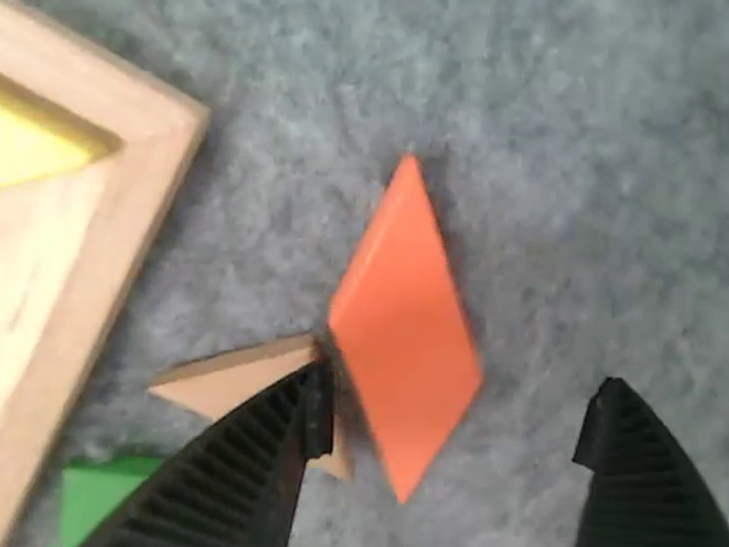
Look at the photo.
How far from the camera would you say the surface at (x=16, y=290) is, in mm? 124 mm.
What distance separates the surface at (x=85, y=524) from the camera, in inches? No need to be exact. 6 in.
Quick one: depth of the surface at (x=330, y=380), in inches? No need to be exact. 5 in.
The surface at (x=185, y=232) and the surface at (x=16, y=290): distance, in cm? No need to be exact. 4 cm.
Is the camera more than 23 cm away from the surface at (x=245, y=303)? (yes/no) No.
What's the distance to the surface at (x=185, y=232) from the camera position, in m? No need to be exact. 0.12 m.
